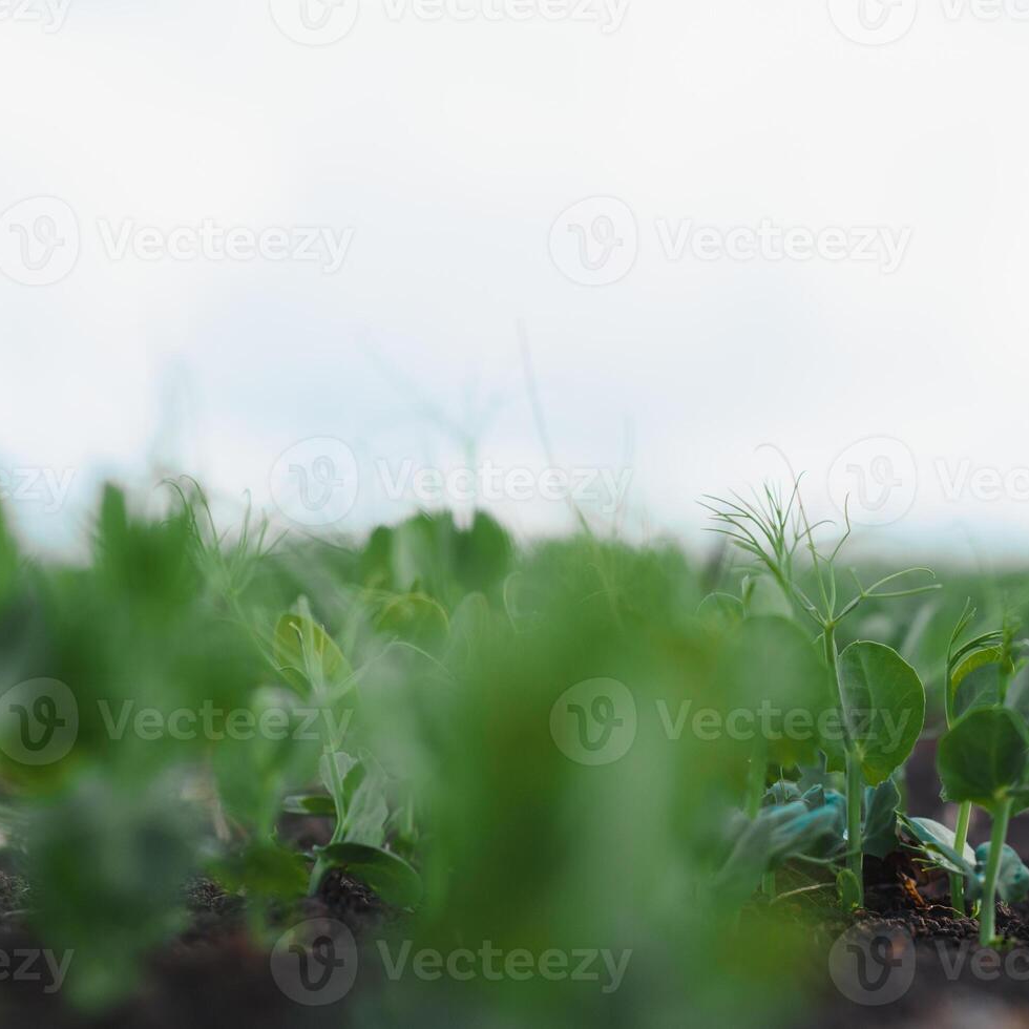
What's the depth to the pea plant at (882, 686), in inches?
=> Somewhere near 14 inches.
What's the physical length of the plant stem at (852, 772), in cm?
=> Looks like 8 centimetres.
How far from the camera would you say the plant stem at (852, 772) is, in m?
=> Depth: 0.36 metres.
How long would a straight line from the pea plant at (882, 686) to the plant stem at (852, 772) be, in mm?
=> About 28 millimetres, straight-line.
